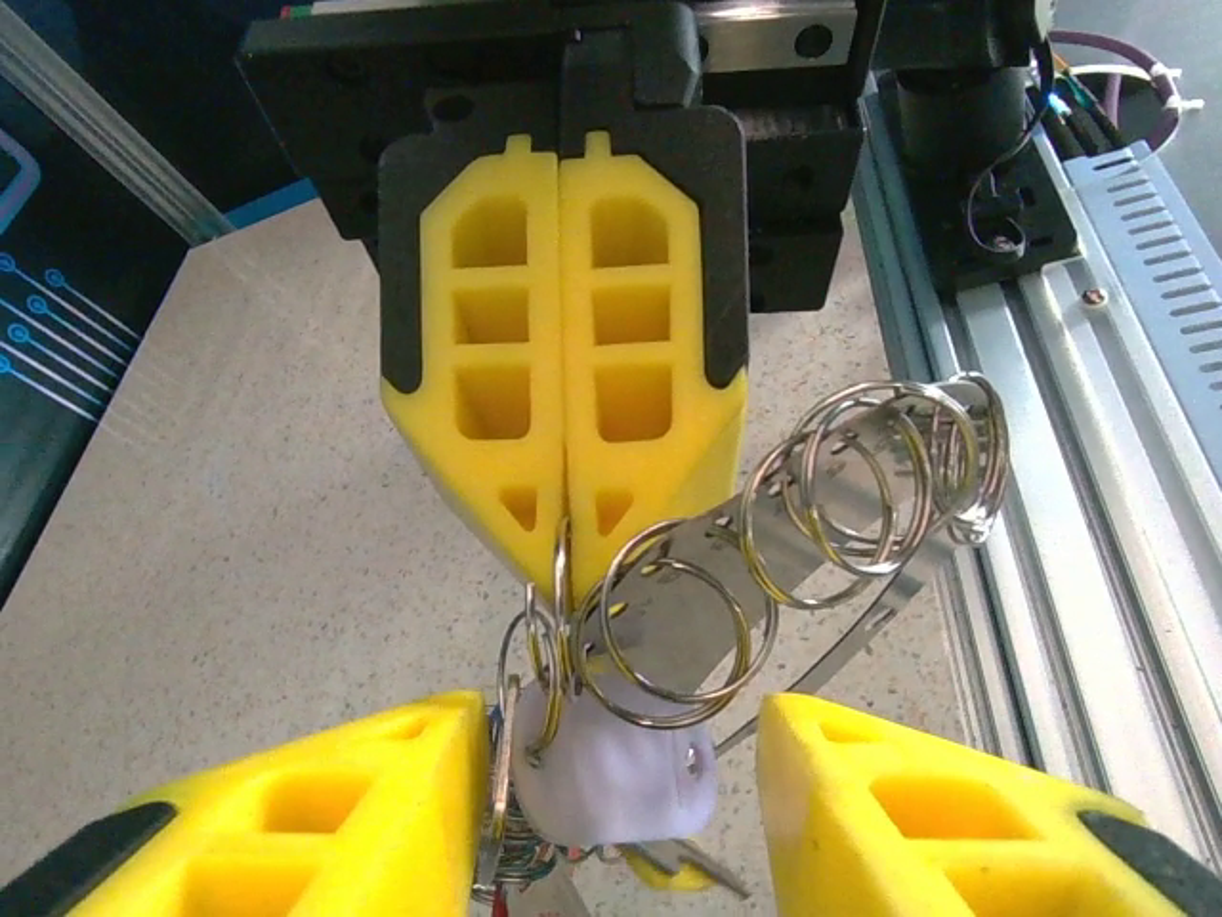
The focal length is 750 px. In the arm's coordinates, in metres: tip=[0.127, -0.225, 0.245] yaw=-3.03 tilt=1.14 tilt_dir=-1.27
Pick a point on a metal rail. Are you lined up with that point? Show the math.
Metal rail: pixel (1089, 478)
Where the gripper would land, going straight down: (877, 902)
Error right in the picture ≈ 0.118 m
Error up in the picture ≈ 0.153 m
Picture right, in the arm's axes = (cos(yaw), sin(yaw)) = (cos(-3.03), sin(-3.03)) = (-0.994, -0.111)
Picture up, in the arm's axes = (-sin(yaw), cos(yaw)) = (0.111, -0.994)
Move = error right × picture right + error up × picture up = 0.118 × (-0.994, -0.111) + 0.153 × (0.111, -0.994) = (-0.100, -0.165) m
New position = tip + move = (0.127, -0.225) + (-0.100, -0.165) = (0.027, -0.390) m
Length of the move = √((-0.100)² + (-0.165)²) = 0.193 m
Lined up (within 0.02 m)? 0.193 ≥ 0.02, so no
